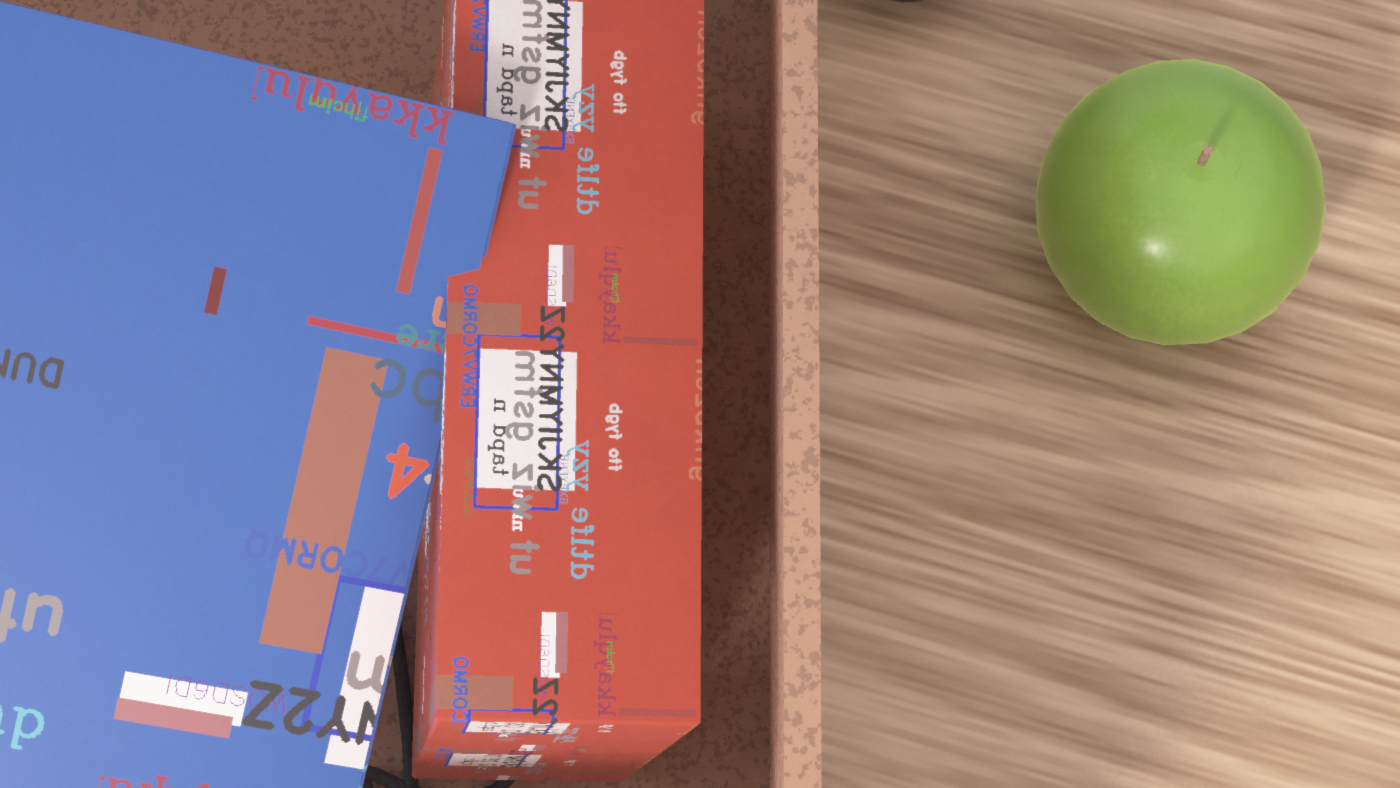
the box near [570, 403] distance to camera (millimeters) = 614
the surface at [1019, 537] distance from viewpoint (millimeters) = 769
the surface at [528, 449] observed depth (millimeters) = 610
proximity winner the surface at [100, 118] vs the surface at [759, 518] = surface at [100, 118]
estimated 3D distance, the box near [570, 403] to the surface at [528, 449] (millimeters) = 15
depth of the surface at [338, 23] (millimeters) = 805
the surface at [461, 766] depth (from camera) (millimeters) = 704
